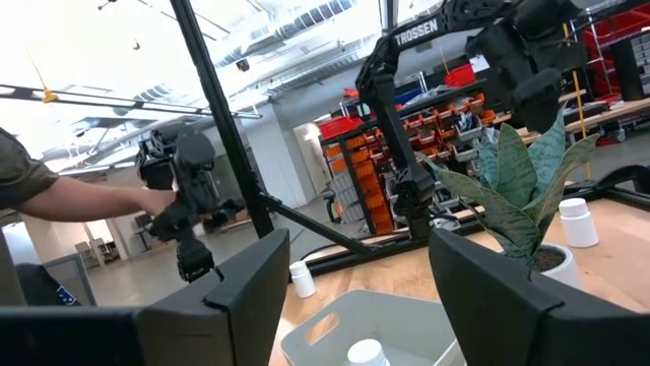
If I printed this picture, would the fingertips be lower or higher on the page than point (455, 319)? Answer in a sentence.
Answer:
The fingertips are higher in the picture.
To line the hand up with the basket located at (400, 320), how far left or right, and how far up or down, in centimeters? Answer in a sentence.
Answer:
The in-plane displacement between the gripper axis and the basket located at (400, 320) amounts to 8.2 cm right and 24.7 cm down.
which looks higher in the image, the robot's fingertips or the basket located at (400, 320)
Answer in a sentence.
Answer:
The robot's fingertips are higher in the image.
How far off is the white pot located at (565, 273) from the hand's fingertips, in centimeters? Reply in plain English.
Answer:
Distance from the fingertips to the white pot located at (565, 273): 36.0 cm.
